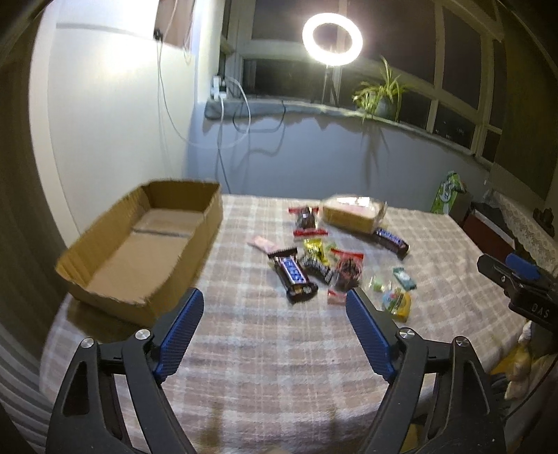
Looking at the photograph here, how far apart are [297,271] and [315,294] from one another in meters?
0.04

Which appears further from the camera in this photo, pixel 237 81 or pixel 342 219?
pixel 237 81

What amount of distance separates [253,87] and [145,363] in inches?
62.91

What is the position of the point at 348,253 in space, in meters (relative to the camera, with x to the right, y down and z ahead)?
(0.106, 0.031, 0.299)

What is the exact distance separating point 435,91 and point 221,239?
1.99 m

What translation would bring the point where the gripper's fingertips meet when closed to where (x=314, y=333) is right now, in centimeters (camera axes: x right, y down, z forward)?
(4.2, 7.3, 7.8)

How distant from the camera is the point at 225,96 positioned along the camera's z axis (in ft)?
2.48

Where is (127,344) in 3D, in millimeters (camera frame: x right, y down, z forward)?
(-55, 42, 58)

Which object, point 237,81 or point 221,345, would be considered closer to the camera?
point 221,345

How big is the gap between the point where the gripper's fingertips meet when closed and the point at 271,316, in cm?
10.9

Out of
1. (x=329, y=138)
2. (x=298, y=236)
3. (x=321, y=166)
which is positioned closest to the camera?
(x=298, y=236)

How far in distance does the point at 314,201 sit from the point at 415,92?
163.2 centimetres

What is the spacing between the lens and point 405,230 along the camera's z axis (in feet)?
1.28

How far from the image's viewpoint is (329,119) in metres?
0.70

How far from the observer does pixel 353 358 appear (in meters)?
0.18

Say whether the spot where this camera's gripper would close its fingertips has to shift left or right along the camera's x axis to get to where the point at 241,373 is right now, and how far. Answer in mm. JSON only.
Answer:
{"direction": "left", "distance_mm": 31}

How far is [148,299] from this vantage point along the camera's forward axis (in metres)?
0.15

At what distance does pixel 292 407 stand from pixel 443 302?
0.26m

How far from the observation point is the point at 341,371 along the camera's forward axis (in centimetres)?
17.1

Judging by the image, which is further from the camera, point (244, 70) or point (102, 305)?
point (244, 70)

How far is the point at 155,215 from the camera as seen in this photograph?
35.8 centimetres

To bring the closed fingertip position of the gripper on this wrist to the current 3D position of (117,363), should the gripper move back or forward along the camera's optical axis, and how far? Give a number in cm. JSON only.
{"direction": "back", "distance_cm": 8.0}

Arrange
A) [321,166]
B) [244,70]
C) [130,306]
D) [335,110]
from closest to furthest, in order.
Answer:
[130,306]
[335,110]
[321,166]
[244,70]

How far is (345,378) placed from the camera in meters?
0.16

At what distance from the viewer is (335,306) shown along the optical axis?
0.784ft

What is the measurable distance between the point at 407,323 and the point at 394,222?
0.26 meters

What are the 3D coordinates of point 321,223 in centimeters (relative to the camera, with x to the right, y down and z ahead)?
(8.4, -1.5, 38.7)
